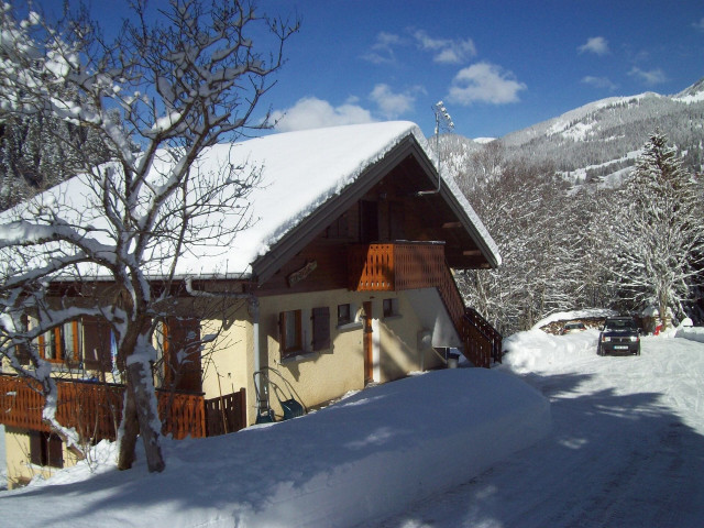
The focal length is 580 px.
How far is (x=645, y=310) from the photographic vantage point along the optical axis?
35719 mm

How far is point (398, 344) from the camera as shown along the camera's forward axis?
53.9 feet

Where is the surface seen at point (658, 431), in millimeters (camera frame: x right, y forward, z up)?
(5449, 10391, -2984)

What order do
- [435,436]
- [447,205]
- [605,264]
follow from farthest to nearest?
[605,264]
[447,205]
[435,436]

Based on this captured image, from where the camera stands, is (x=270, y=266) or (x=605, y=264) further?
(x=605, y=264)

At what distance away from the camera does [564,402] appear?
1331 cm

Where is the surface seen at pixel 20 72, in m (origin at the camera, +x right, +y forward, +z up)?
(-3.22, 5.66, 1.86)

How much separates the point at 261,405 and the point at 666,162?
121ft

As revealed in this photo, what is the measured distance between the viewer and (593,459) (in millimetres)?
8445

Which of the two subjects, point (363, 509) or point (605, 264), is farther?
point (605, 264)

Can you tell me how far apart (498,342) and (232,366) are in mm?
10733

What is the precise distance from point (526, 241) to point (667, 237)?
10204 mm

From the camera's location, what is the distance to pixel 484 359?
18.0 m

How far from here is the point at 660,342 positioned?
26578 mm

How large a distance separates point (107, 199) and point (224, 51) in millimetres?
1891

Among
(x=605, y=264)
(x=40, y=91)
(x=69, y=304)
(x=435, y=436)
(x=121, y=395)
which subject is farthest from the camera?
(x=605, y=264)

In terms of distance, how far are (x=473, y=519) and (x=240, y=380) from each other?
556 centimetres

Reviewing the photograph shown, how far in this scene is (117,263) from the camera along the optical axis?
5750mm

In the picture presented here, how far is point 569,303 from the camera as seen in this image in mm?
37125

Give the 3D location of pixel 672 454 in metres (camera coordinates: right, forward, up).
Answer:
(4.88, 8.88, -2.90)

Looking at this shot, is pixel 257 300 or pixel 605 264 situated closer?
pixel 257 300

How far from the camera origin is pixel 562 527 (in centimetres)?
597

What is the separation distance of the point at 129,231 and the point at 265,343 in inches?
217
